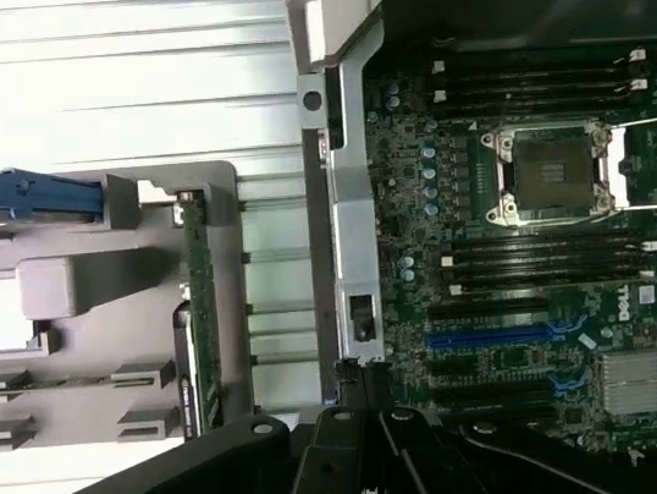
Prompt: Would the holder located at 90,341 be farther from the viewpoint than the gpu located at 198,307? Write 1 for yes and 0 for no.
Response: 1

Prompt: Give an estimate of the distance between the gpu located at 198,307 and the motherboard located at 530,307. I need it in mm. Digits only.
Response: 233

Prompt: What is the Euclidean distance between the spot at pixel 469,136 and the spot at pixel 409,231? I need it in mm. Digits only.
Response: 81

Prompt: need distance the spot at pixel 265,221 to the holder located at 90,341
I need it in mm. Digits only.
Response: 160

Prompt: Taking 200 mm as the threshold, is the motherboard located at 530,307 beyond it from the camera? Write 1 for yes and 0 for no.
Response: 1

Prompt: What's the distance from my viewpoint to the spot at pixel 36,86? I need it in mm. Digits only.
Response: 363

